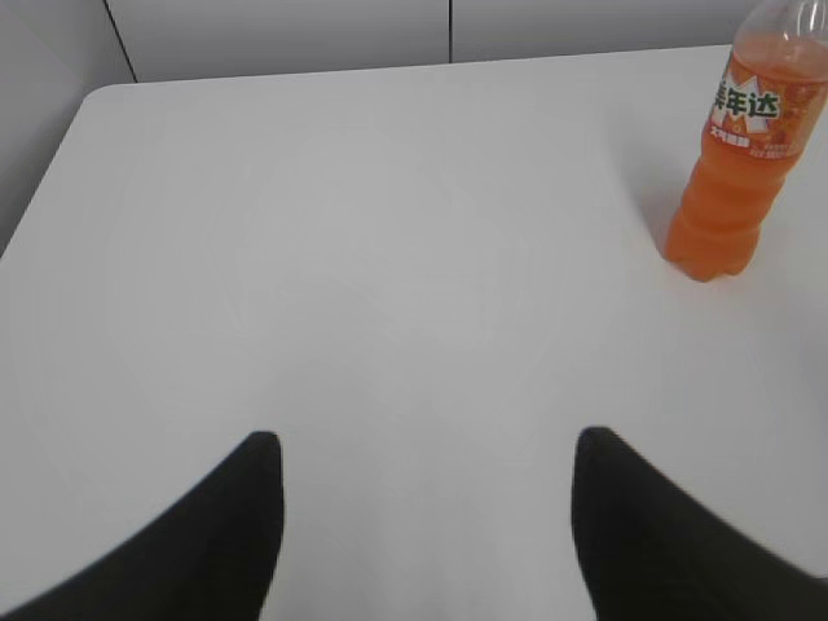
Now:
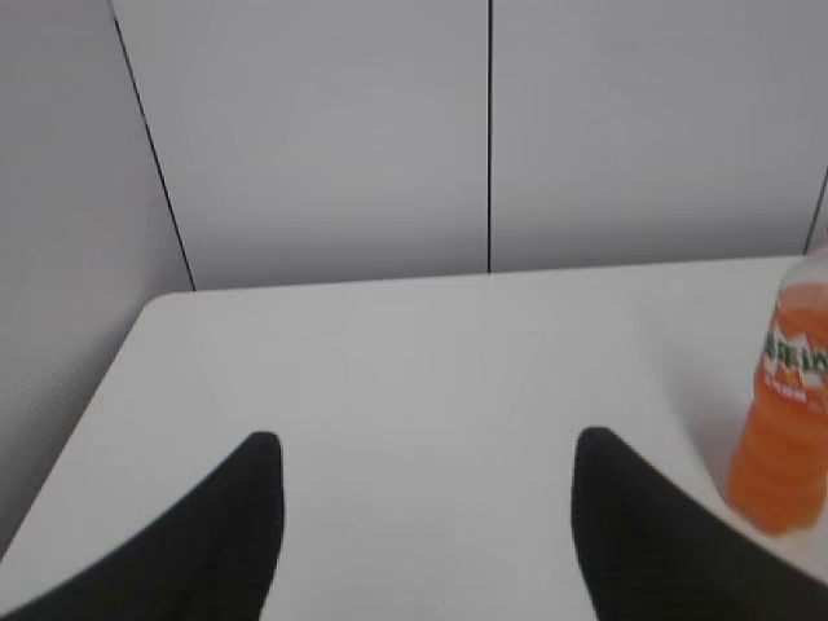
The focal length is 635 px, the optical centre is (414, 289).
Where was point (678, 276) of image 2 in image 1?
[641, 59]
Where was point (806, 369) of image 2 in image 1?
[752, 114]
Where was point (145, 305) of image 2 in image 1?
[85, 98]
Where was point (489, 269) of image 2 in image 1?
[450, 59]
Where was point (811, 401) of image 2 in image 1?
[754, 146]
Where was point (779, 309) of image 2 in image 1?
[734, 57]
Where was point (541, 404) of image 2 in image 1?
[498, 181]
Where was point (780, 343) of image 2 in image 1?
[731, 91]
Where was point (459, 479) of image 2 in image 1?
[418, 248]
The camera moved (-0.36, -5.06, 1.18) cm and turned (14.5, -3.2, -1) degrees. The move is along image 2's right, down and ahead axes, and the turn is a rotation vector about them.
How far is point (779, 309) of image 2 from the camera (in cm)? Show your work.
In image 1: (734, 57)
Lens distortion: small
Without the rotation = (734, 57) rotated by (-14.5, 3.2, 1) degrees = (763, 229)
Parallax in y = 229 − 309 = -80 px
Pixels from centre = 229 − 289 = -60 px
Depth = (focal length × move down − pixels from centre × move ahead) / parallax = (635 × (-5.06) − (-60) × 1.18) / (-80) = (-3213.1 − (-70.8)) / (-80) = -3142.3 / (-80) = 39.3 cm
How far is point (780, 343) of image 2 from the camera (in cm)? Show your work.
In image 1: (731, 91)
Lens distortion: small
Without the rotation = (731, 91) rotated by (-14.5, 3.2, 1) degrees = (763, 260)
Parallax in y = 260 − 343 = -83 px
Pixels from centre = 260 − 289 = -29 px
Depth = (focal length × move down − pixels from centre × move ahead) / parallax = (635 × (-5.06) − (-29) × 1.18) / (-83) = (-3213.1 − (-34.22)) / (-83) = -3178.88 / (-83) = 38.3 cm
